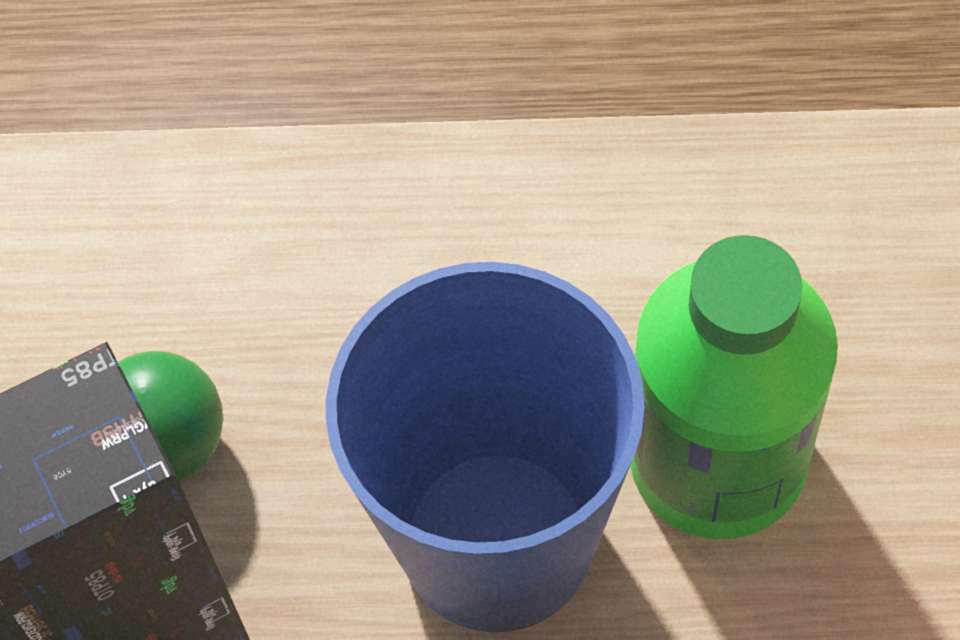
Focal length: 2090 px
1. What distance is the bottle at (731,388) from the camera at? Answer in a sentence.
The image puts the bottle at (731,388) at a depth of 57.5 cm.
2. At what distance from the camera does the cup at (487,435) appear? Answer in a sentence.
The cup at (487,435) has a depth from the camera of 65.7 cm.
3. What's the camera depth reading for the surface at (847,210)? Answer in a sentence.
The camera is separated from the surface at (847,210) by 70.8 cm.
4. Say which is nearer to the lens: the surface at (896,554) or the surface at (368,22). Answer in a sentence.
Of the surface at (896,554) and the surface at (368,22), nearest the camera position is the surface at (896,554).
5. What's the camera depth reading for the surface at (129,558)? Answer in a sentence.
The distance from the camera to the surface at (129,558) is 51.5 cm.
